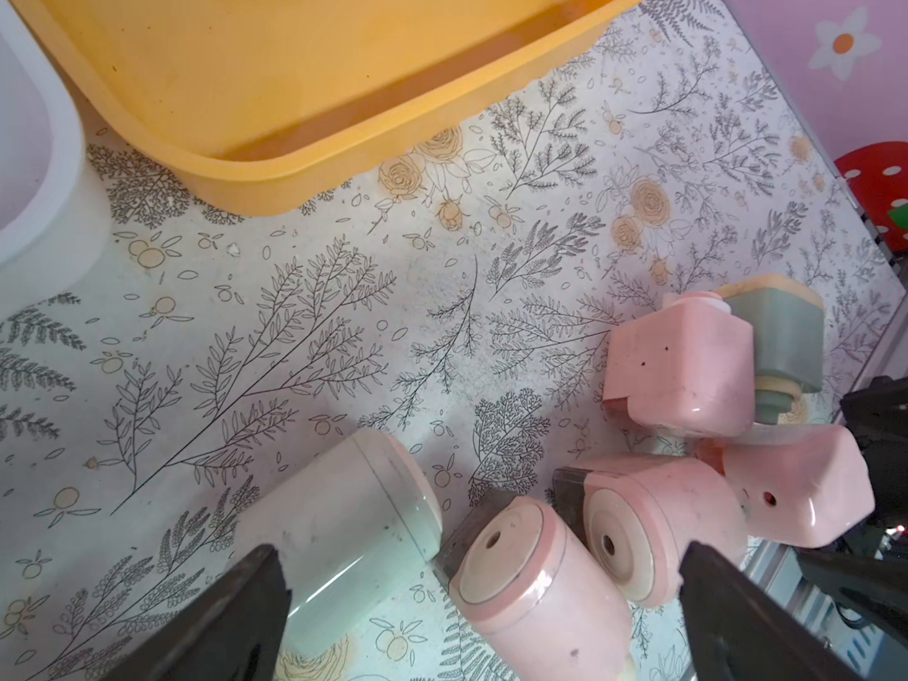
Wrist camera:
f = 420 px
Question: Say the pink sharpener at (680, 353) is blown rightward. Does it drift toward the middle or the edge of the image?
Answer: the edge

Question: Splitting the image down the middle, would the right piece hold more or less of the yellow bin at (274, 61) than the left piece?
Answer: less

Question: Which half, top or bottom, does the pink sharpener occupy after the frame is given a three-quarter turn clockwise?
Answer: top

